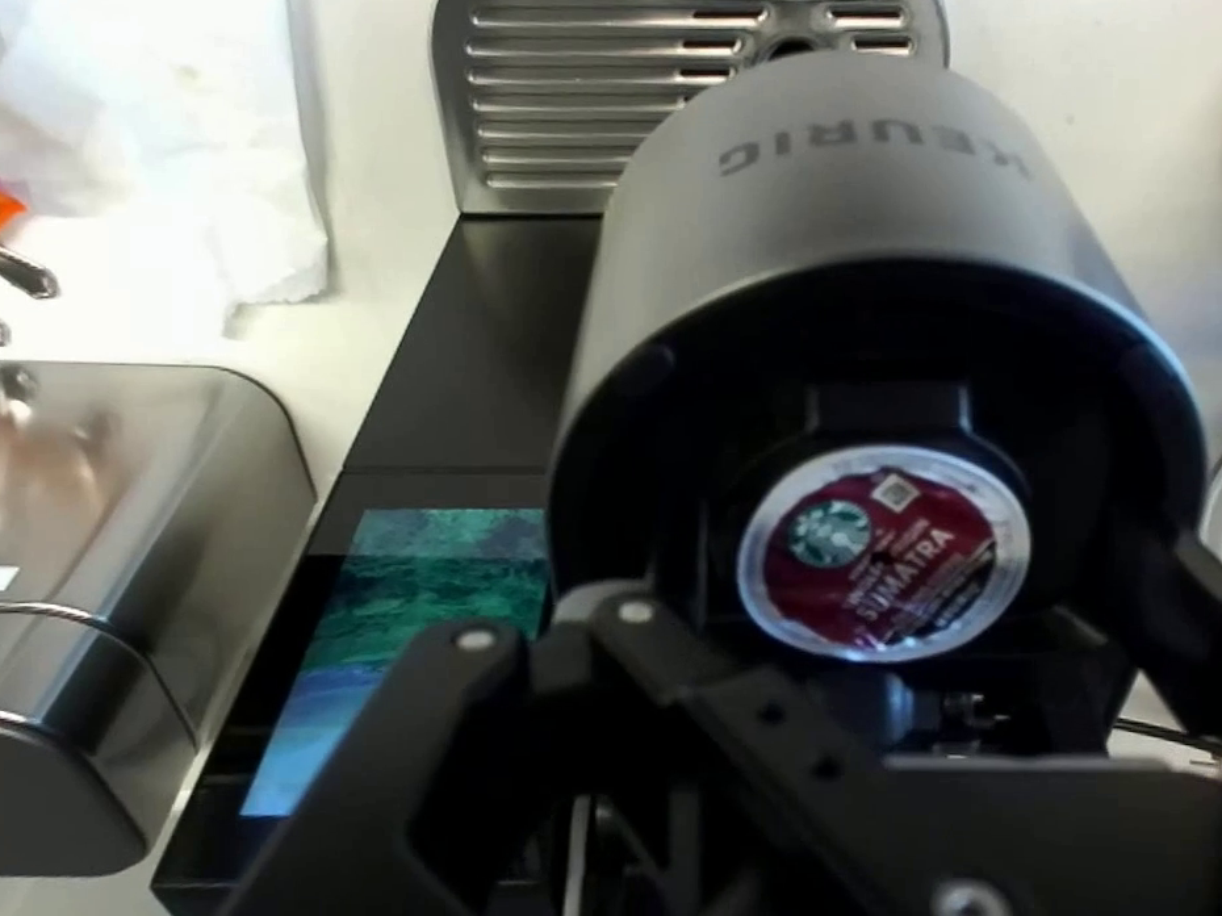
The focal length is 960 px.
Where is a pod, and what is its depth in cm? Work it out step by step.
Location: (884, 553)
Edges: (737, 553), (1029, 553)
Apparent size = 1029 - 737 = 292 px
True size ≈ 5.1 cm
Depth = focal length · true size / apparent size = 960 · 5.1 / 292 = 16.8 cm
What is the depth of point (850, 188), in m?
0.158
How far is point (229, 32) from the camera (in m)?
0.395
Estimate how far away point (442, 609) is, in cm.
24.3
